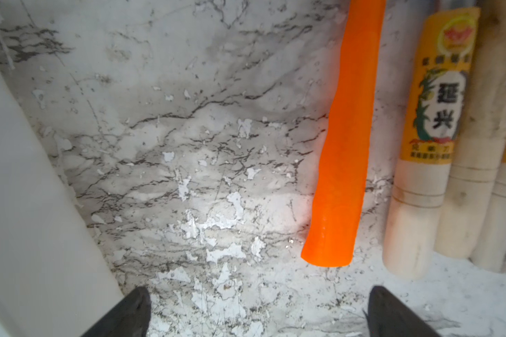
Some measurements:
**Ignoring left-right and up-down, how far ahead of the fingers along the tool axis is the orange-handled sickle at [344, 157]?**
49 mm

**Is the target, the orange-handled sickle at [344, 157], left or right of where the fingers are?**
right

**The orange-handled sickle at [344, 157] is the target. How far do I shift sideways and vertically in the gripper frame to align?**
right: 47 mm / up: 39 mm

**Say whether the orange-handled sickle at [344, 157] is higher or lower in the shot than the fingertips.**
higher

